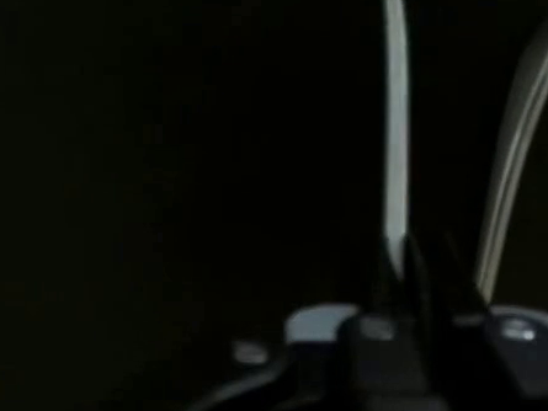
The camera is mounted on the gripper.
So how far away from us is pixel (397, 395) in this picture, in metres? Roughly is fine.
~0.11 meters
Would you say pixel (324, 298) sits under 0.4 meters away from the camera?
yes
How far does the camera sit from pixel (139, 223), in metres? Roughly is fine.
~0.23 meters
